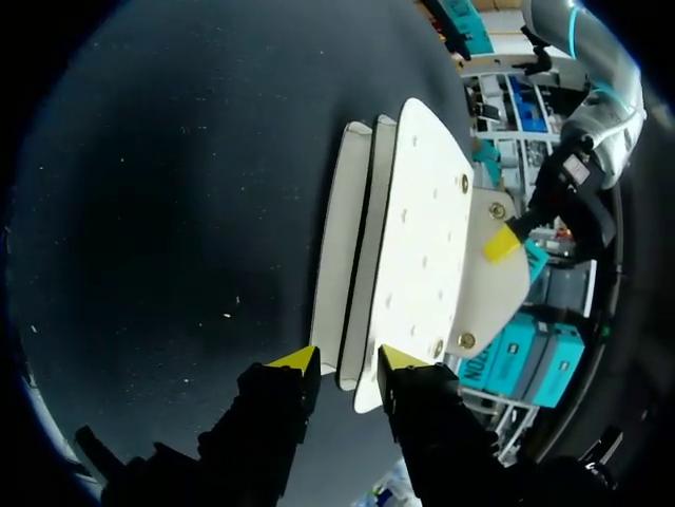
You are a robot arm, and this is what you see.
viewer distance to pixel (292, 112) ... 11 cm.
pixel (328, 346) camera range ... 15 cm.
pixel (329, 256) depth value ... 15 cm.
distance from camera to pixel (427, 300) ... 15 cm.
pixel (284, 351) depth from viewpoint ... 13 cm.
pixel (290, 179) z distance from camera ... 12 cm.
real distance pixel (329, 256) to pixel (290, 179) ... 6 cm.
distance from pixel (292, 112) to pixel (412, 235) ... 11 cm.
